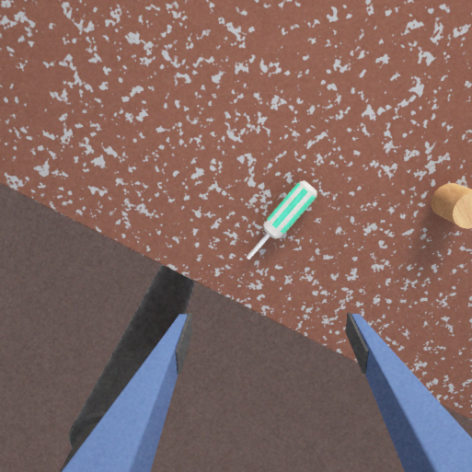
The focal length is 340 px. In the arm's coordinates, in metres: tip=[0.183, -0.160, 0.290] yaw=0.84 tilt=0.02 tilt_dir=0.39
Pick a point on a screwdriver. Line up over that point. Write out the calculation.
Screwdriver: at (287, 212)
Spot straight below the gripper: (256, 205)
Error right in the picture: about 0.028 m
Error up in the picture: about -0.001 m
Picture right, in the arm's axes = (cos(yaw), sin(yaw)) = (cos(0.84), sin(0.84)) = (0.667, 0.745)
Picture up, in the arm's axes = (-sin(yaw), cos(yaw)) = (-0.745, 0.667)
Move = error right * picture right + error up * picture up = 0.028 * (0.667, 0.745) + (-0.001) * (-0.745, 0.667) = (0.019, 0.020) m
Goal = tip + move = (0.183, -0.160) + (0.019, 0.020) = (0.202, -0.140) m
Length of the move = sqrt(0.019^2 + 0.020^2) = 0.028 m
Lined up before moving (within 0.02 m)? 0.028 >= 0.02, so no
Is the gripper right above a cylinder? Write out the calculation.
Cylinder: at (461, 205)
Spot straight below the gripper: (256, 205)
Error right in the picture: about 0.178 m
Error up in the picture: about 0.010 m
Picture right, in the arm's axes = (cos(yaw), sin(yaw)) = (cos(0.84), sin(0.84)) = (0.667, 0.745)
Picture up, in the arm's axes = (-sin(yaw), cos(yaw)) = (-0.745, 0.667)
Move = error right * picture right + error up * picture up = 0.178 * (0.667, 0.745) + 0.010 * (-0.745, 0.667) = (0.111, 0.139) m
Goal = tip + move = (0.183, -0.160) + (0.111, 0.139) = (0.294, -0.021) m
Length of the move = sqrt(0.111^2 + 0.139^2) = 0.178 m
Lined up (within 0.02 m)? 0.178 >= 0.02, so no
